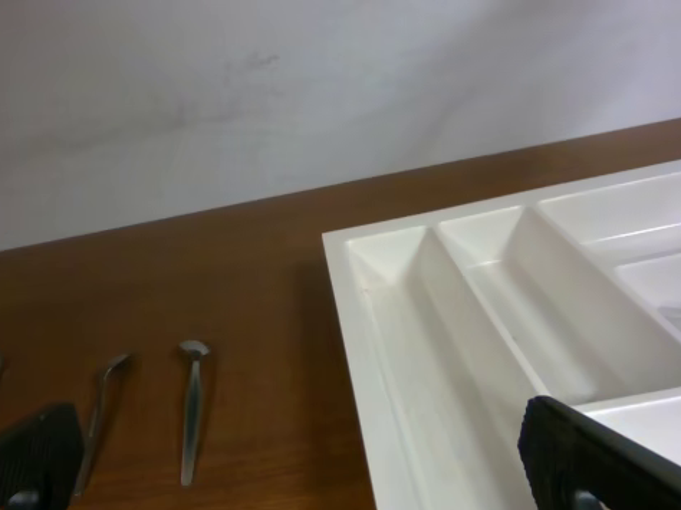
In this wrist-cam shot, is the slim metal utensil at 193,346 right of the fingers? No
how far is the slim metal utensil at 193,346 in front of gripper along the direction its pointing
I need it in cm. 25 centimetres forward.
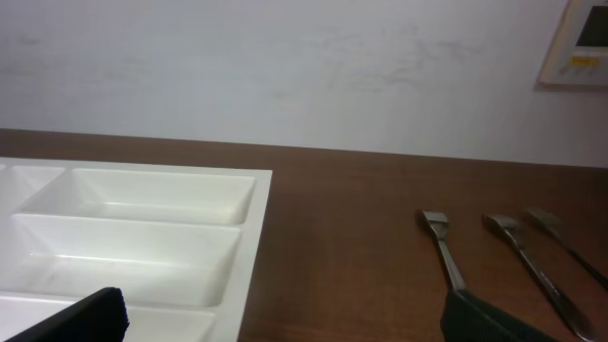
In this wrist-cam shot, is the slim metal utensil at 503,225 right of the fingers? Yes
how far is the slim metal utensil at 503,225 in front of gripper along the direction its pointing
I need it in cm. 28 centimetres forward.
